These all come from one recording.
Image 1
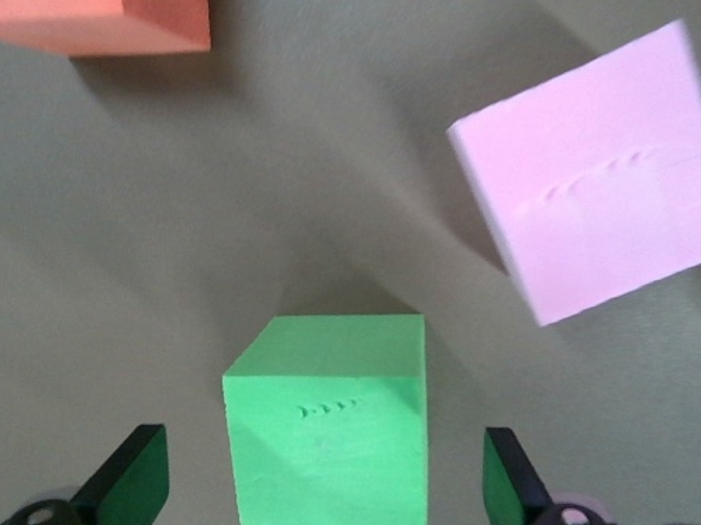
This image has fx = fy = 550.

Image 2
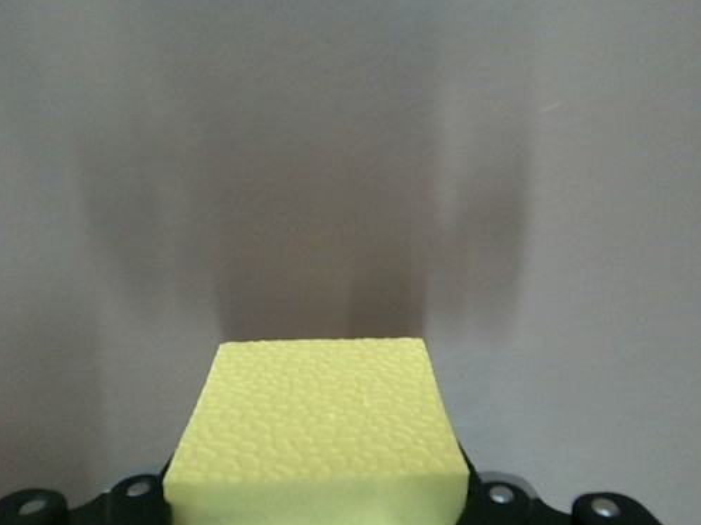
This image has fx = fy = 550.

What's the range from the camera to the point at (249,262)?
186 mm
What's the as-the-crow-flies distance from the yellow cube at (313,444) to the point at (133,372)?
108 mm
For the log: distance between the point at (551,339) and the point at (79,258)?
165 mm
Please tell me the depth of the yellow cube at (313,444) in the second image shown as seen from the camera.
116 mm
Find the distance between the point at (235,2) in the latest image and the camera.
167 mm
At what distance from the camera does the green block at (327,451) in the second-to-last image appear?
172 mm
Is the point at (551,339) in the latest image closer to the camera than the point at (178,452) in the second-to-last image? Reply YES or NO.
YES
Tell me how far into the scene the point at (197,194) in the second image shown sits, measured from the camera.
182 mm
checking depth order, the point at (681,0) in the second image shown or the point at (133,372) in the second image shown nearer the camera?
the point at (681,0) in the second image shown
